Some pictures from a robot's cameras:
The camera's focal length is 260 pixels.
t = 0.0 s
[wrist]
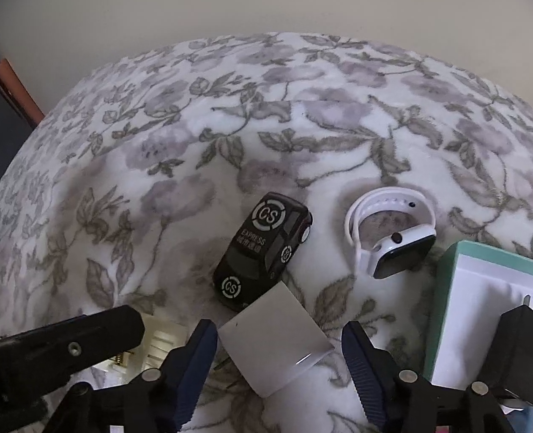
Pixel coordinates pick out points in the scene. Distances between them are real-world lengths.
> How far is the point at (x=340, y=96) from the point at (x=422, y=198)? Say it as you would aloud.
fourteen centimetres
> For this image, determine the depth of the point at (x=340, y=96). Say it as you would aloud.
twenty-two centimetres
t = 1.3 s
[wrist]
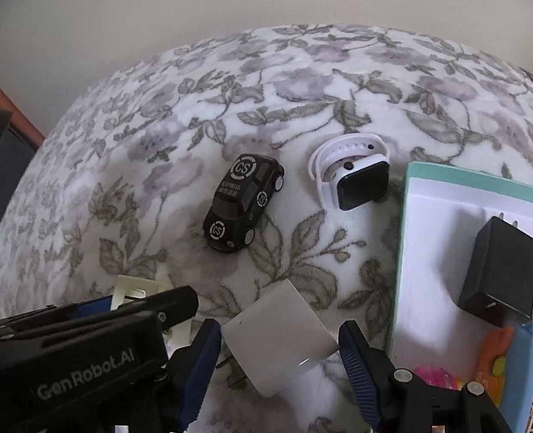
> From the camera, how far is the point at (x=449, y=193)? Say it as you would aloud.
fourteen centimetres
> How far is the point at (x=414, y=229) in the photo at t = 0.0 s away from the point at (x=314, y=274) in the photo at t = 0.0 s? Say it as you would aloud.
six centimetres
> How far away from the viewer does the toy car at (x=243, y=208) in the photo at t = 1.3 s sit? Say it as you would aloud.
sixteen centimetres
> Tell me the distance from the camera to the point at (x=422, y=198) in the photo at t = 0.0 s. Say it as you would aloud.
fourteen centimetres
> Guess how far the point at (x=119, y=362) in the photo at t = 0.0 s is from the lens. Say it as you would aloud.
twelve centimetres
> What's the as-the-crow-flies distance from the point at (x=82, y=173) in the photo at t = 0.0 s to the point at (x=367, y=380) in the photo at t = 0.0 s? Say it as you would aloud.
thirty-two centimetres
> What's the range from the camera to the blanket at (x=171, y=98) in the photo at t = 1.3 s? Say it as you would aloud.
thirty-one centimetres
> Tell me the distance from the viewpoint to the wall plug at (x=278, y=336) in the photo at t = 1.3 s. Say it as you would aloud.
ten centimetres
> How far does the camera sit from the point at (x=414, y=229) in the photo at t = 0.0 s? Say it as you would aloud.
eleven centimetres
